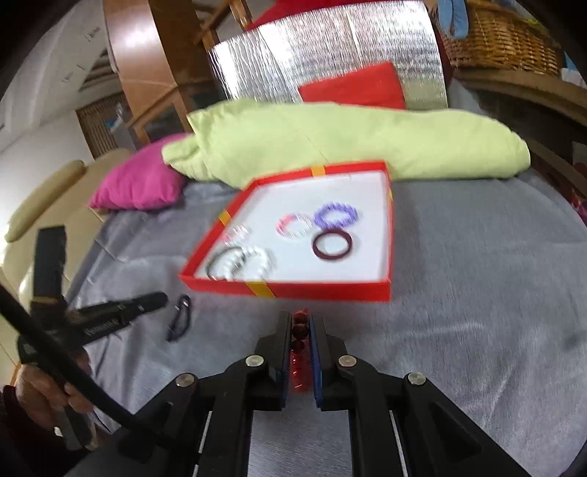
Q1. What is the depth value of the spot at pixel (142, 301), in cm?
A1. 19 centimeters from the camera.

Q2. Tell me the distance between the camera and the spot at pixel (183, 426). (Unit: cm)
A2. 4 centimeters or so.

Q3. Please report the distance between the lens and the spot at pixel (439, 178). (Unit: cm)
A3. The depth is 32 centimeters.

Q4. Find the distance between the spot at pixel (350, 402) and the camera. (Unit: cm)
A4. It's roughly 7 centimeters from the lens.

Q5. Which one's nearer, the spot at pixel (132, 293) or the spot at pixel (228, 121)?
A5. The spot at pixel (132, 293) is in front.

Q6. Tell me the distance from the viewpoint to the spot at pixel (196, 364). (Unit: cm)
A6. Estimated at 20 centimeters.

